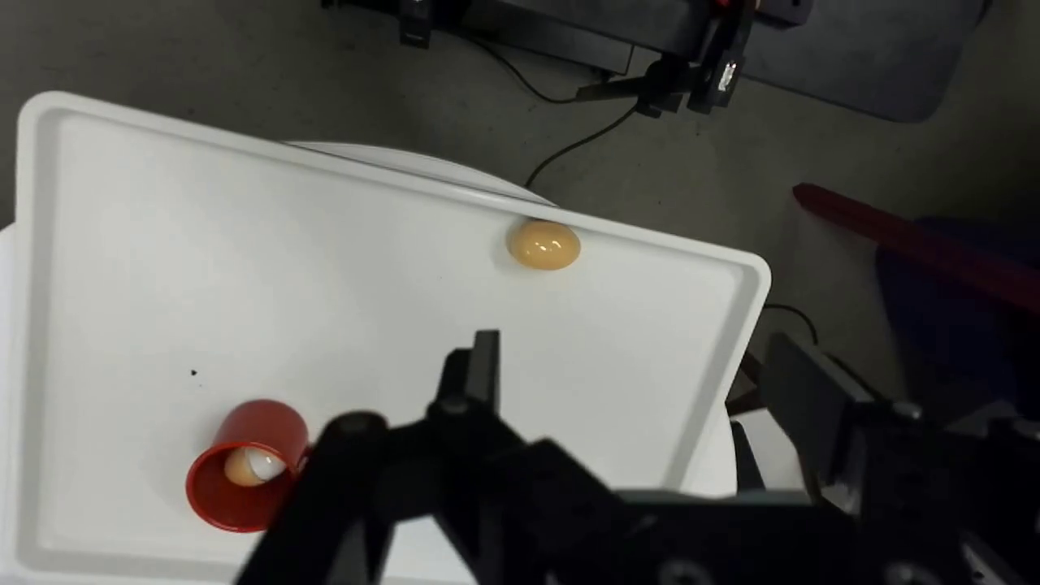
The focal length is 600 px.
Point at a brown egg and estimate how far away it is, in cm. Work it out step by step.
Position in the image: (543, 240)
Endpoints: (510, 240), (579, 251)
Span in the image = sqrt((579 - 510)^2 + (251 - 240)^2) = 70 px
Physical span: about 6.5 cm
Depth = focal length * physical span / span in the image = 600 * 6.5 / 70 = 55.7 cm
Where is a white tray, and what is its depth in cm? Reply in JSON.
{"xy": [287, 269], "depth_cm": 54.9}
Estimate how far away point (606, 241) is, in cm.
58.3
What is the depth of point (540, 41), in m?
1.19
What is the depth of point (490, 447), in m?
0.11
